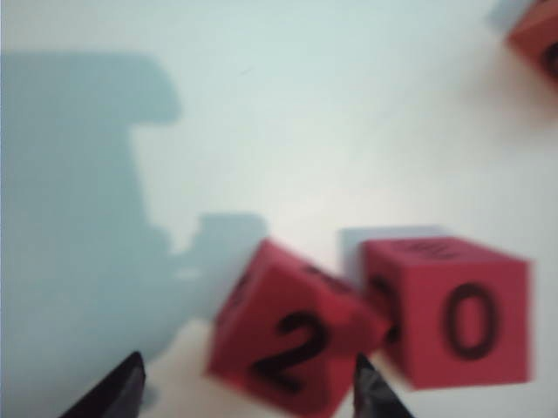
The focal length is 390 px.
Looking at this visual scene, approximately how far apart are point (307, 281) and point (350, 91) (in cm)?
9.5

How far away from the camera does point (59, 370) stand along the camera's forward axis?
0.622 ft

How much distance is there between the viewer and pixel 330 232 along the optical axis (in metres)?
0.193

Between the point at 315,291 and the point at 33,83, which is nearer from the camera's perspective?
the point at 315,291

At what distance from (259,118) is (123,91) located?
61mm

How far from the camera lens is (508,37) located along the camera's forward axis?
192mm

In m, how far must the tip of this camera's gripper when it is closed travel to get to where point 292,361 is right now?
0.055

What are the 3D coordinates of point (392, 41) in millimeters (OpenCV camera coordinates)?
(50, -79, 186)

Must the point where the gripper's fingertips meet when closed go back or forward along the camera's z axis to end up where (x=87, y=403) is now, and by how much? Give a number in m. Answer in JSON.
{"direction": "back", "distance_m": 0.018}

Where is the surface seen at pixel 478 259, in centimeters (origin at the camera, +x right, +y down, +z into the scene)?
(7.3, 1.9, 15.2)

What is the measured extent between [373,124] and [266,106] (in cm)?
5.2

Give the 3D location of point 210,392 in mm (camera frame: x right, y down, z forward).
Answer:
(-38, 91, 198)

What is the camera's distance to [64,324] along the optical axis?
0.186 metres

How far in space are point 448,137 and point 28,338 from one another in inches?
8.74

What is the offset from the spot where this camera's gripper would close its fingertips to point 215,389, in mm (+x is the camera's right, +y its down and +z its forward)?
(-26, 51, 103)

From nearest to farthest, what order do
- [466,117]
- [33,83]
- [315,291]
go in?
[315,291], [33,83], [466,117]

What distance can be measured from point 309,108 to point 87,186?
10.7 cm

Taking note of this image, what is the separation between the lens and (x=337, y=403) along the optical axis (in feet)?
0.489

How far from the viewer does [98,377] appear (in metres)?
0.192

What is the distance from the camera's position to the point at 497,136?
7.74 inches

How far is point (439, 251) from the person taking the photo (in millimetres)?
168

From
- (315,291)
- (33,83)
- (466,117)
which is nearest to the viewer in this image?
(315,291)

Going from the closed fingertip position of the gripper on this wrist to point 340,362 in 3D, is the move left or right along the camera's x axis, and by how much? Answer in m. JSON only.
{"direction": "right", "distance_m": 0.029}

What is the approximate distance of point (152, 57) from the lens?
0.575 feet

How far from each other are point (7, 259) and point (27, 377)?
5.8 cm

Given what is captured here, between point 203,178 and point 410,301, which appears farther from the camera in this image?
point 203,178
